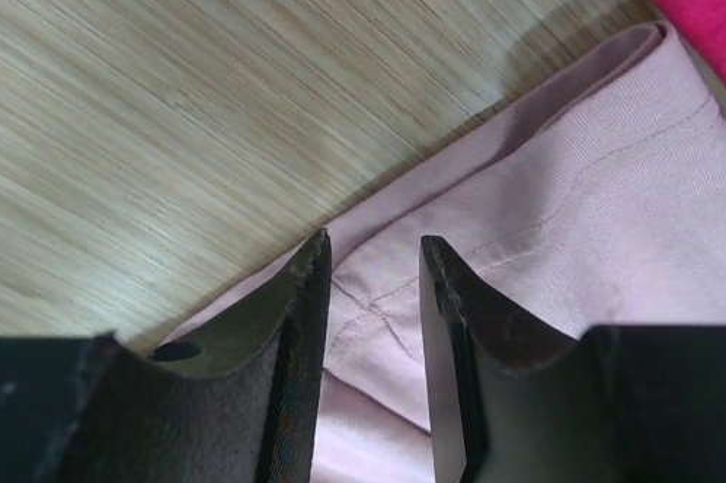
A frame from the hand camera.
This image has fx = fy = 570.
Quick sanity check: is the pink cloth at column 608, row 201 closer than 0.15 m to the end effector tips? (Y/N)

Y

